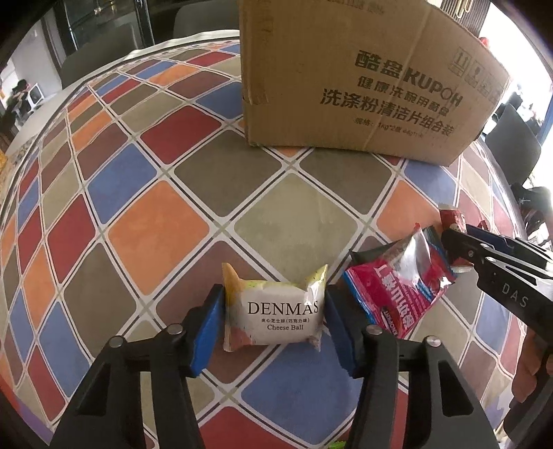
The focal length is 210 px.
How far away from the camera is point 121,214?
0.451ft

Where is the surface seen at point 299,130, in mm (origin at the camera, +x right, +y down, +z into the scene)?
(19, -78, 145)

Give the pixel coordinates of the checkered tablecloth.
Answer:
[138,193]

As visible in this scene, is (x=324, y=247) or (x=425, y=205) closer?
(x=324, y=247)

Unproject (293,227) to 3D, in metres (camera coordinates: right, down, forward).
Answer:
(0.013, -0.005, 0.141)

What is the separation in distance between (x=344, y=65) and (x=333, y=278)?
13.3 cm

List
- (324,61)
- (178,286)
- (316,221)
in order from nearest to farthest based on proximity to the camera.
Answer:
1. (324,61)
2. (178,286)
3. (316,221)

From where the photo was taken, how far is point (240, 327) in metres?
0.096

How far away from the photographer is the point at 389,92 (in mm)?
105

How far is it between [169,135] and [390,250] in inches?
8.21

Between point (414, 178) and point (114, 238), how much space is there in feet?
0.874

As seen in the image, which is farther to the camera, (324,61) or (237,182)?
(237,182)

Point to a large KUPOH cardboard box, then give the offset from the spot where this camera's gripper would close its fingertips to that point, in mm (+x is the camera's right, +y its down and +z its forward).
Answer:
[363, 79], offset (57, -133, -31)

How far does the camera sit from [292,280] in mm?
127

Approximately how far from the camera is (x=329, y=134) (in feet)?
0.488

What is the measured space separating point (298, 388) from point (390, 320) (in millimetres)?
66

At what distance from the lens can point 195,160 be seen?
6.26 inches

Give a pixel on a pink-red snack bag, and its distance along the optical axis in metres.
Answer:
(397, 294), 0.100 metres

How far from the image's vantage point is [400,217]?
150mm

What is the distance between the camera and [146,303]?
11.5 centimetres
